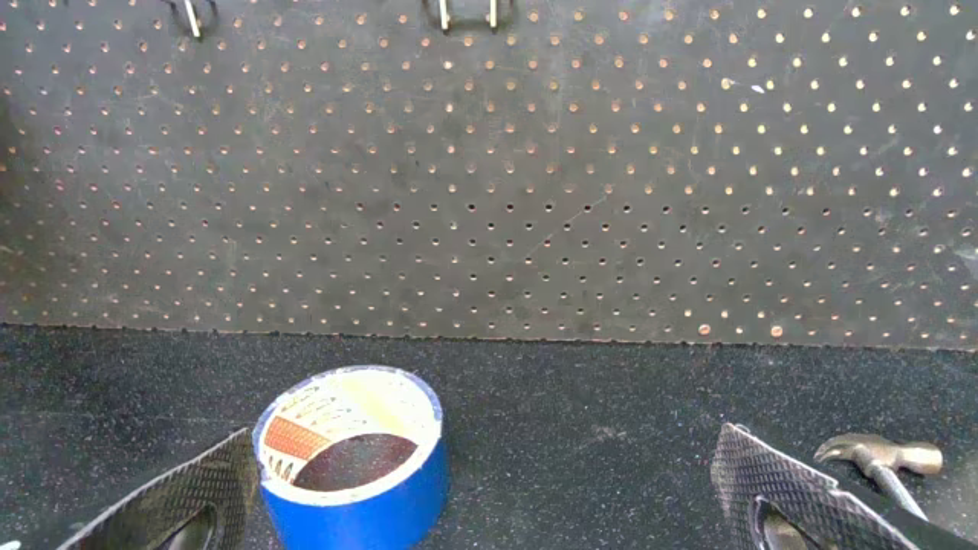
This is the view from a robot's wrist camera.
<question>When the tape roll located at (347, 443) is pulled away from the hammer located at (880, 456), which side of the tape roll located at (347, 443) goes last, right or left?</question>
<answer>right</answer>
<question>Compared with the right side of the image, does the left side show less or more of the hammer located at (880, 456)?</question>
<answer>less</answer>
